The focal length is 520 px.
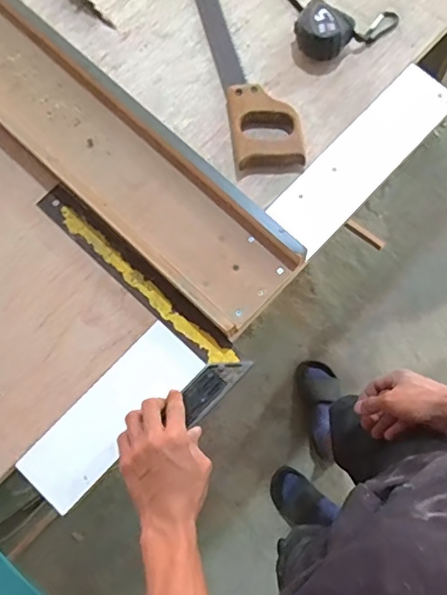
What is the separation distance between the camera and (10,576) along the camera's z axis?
59.0 centimetres

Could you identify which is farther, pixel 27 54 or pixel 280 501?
pixel 280 501

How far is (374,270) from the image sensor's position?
1494 millimetres

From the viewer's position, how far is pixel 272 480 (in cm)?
134.5

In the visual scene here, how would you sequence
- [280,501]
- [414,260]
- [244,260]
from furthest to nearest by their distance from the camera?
[414,260], [280,501], [244,260]

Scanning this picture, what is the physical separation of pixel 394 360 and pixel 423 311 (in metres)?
0.161

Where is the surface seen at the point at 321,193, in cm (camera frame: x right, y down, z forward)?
(12.8, -13.3, 67.6)

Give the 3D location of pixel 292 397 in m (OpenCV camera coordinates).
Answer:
(0.188, 0.275, 1.386)

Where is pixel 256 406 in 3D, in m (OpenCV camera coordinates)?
(0.093, 0.303, 1.411)

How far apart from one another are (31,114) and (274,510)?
3.539 feet

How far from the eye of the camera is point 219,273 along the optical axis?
0.642 m

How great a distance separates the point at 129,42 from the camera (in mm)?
755

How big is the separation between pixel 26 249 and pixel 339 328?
986 mm

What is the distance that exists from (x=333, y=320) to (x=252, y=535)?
24.72 inches

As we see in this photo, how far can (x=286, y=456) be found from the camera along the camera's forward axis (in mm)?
1357

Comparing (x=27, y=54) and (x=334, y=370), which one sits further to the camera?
(x=334, y=370)

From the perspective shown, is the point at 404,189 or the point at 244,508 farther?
the point at 404,189

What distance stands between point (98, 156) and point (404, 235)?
1081 mm

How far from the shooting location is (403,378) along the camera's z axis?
0.636 meters

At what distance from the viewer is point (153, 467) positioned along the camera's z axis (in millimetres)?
518

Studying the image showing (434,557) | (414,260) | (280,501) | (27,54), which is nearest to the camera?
(434,557)

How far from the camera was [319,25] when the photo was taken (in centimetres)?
69.8

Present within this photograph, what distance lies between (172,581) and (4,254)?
0.449 meters
